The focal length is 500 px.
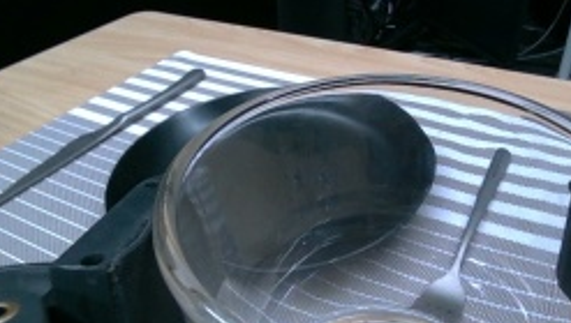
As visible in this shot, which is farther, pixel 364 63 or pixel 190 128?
pixel 364 63

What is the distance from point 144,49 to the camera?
59.0 centimetres

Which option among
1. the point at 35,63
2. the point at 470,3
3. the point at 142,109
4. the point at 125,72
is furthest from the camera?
the point at 470,3

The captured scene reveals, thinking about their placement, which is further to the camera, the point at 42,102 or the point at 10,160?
the point at 42,102

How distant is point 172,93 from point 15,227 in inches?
7.28

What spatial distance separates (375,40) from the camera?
179.3 cm

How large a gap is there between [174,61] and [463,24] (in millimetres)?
1470

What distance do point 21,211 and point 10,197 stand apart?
0.067 ft

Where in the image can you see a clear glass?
[398, 287]

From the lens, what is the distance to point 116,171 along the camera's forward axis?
34.1cm

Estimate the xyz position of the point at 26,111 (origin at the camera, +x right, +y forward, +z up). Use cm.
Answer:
(-23.4, 49.1, 4.5)

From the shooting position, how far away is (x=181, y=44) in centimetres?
59.4

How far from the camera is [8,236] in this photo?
1.128 ft

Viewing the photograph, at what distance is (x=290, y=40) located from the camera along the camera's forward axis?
577mm

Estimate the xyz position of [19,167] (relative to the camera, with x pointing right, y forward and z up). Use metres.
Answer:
(-0.202, 0.412, -0.005)

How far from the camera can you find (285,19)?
1.627m

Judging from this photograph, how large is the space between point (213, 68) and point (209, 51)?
45 millimetres

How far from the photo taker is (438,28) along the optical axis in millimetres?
1954
